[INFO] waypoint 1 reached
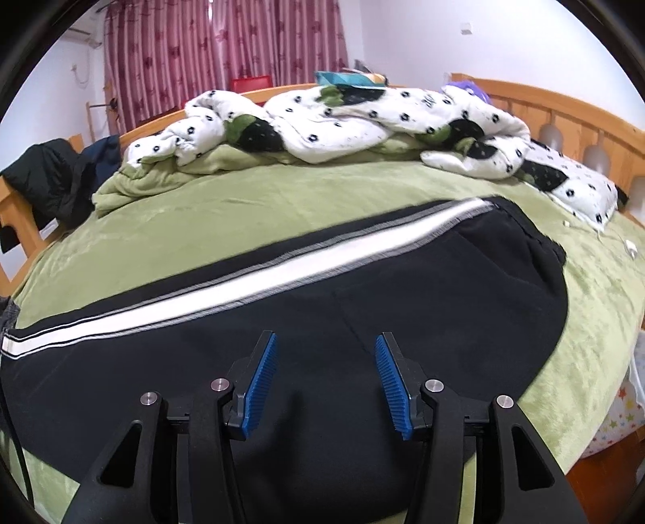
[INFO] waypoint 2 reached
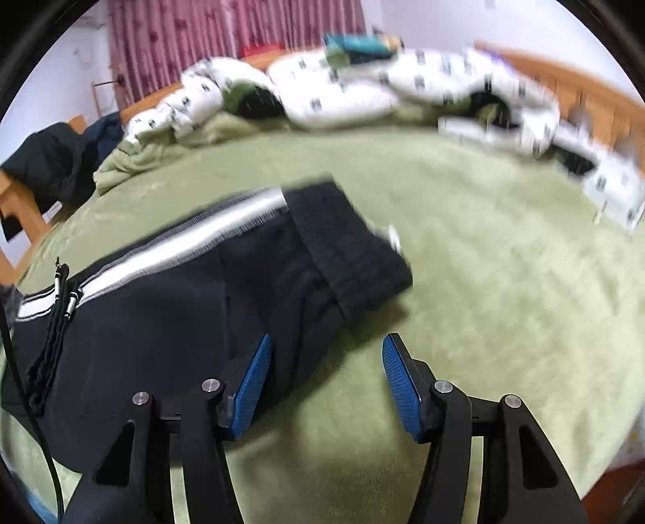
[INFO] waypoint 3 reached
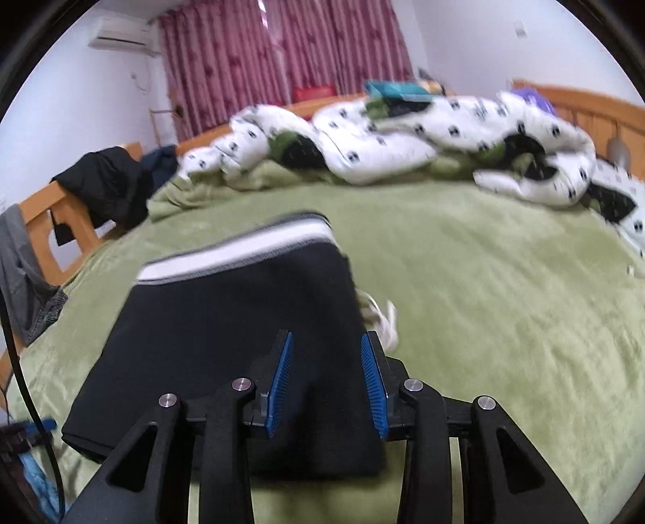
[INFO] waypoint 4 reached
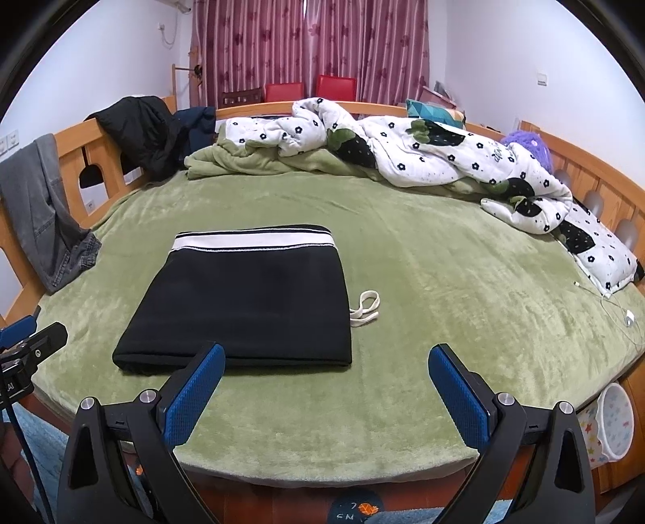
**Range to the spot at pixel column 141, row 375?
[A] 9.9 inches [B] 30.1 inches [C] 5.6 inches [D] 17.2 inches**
[A]

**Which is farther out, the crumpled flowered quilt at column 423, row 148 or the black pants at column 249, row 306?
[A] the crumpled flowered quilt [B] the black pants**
[A]

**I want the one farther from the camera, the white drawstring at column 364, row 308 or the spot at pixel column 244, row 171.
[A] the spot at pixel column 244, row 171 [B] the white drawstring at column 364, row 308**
[A]

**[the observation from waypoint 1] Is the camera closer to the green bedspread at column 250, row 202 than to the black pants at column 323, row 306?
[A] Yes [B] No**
[B]

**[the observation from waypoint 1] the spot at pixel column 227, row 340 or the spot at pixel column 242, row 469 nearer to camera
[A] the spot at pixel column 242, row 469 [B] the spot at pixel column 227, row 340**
[A]

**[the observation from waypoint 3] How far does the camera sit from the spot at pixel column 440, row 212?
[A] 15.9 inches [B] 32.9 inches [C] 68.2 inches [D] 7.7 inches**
[A]

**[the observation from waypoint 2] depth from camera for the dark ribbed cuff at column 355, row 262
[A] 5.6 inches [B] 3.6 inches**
[A]

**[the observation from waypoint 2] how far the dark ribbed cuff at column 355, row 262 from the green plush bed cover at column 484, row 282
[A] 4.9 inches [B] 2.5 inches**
[A]

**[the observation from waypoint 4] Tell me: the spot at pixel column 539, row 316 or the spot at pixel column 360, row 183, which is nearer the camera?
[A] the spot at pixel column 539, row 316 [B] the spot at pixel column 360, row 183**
[A]

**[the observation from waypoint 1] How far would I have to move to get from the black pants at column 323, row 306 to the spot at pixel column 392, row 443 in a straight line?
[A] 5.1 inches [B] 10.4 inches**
[A]

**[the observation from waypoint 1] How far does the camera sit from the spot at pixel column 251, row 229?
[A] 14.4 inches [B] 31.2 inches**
[A]

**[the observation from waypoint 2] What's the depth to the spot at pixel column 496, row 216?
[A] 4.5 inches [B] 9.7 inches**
[B]

